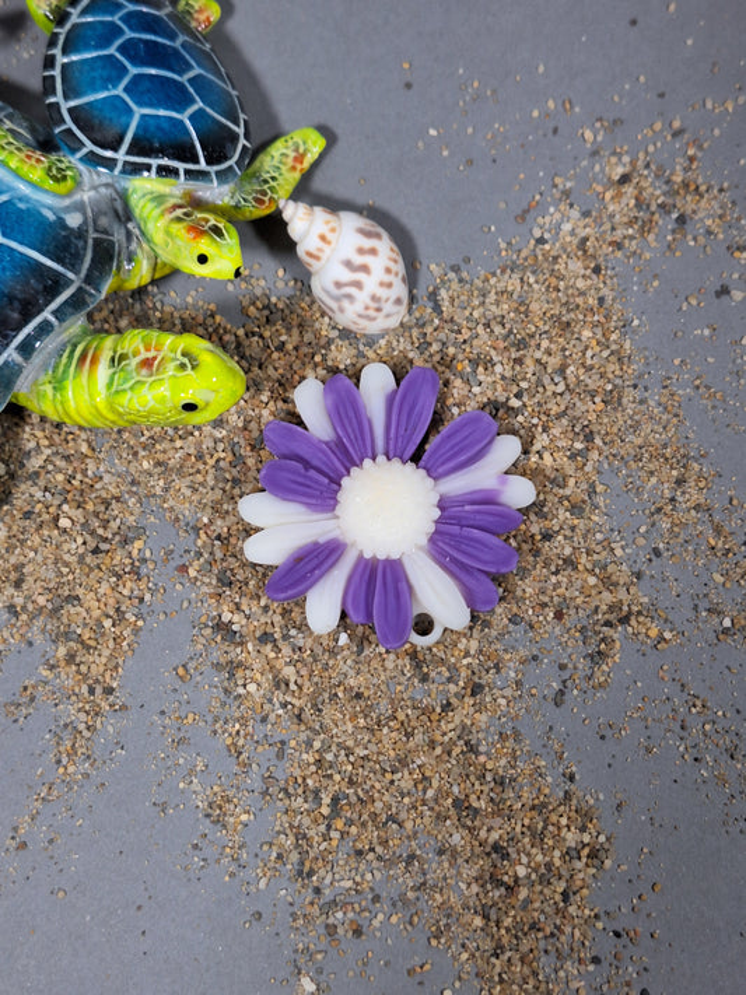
Would you say the purple petal located at <392, 605> sits under 6 inches away from the camera? Reply YES or NO.
Answer: NO.
Measure the straight-line distance from the white flower center located at <386, 507> to pixel <728, 175>.
Answer: 3.1 inches.
Work out how far the spotted seashell located at <350, 266> is from the purple and white daisy flower located at <385, 508>.
Answer: 1.4 inches.
How far from the camera would you say pixel <700, 675> is?
Answer: 8.2 inches.
How much distance separates the camera from the white petal located at <377, 399>?
Answer: 8.0 inches.
